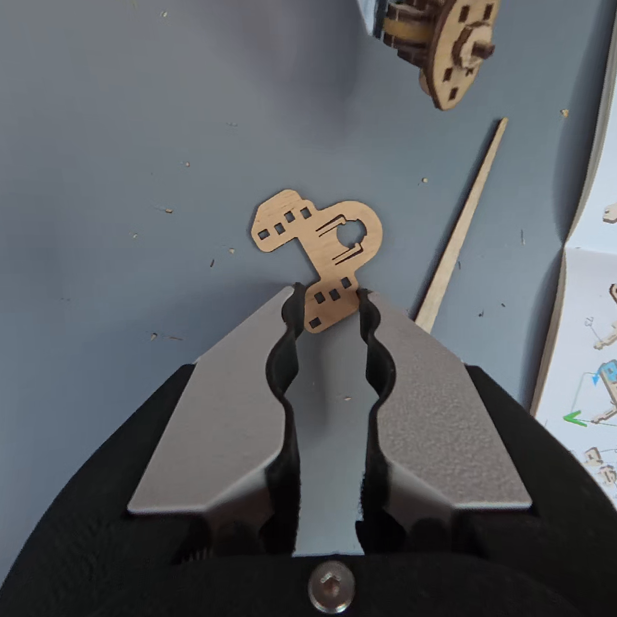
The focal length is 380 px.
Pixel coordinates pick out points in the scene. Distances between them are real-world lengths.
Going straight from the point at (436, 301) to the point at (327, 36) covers 11.2 cm.
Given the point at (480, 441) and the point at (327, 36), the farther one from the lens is the point at (327, 36).
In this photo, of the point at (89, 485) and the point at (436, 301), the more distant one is the point at (436, 301).
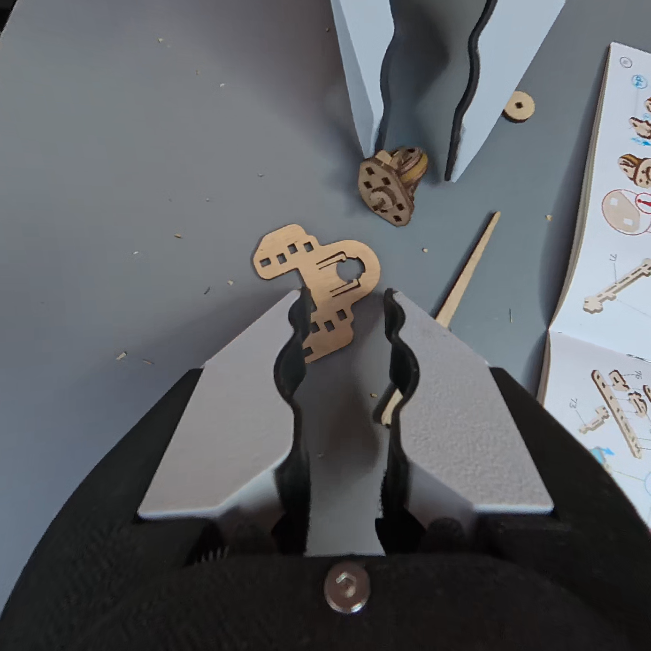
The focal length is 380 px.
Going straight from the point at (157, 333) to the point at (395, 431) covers 11.6 cm.
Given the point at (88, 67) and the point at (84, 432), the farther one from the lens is the point at (88, 67).
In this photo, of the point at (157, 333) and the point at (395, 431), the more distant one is the point at (157, 333).
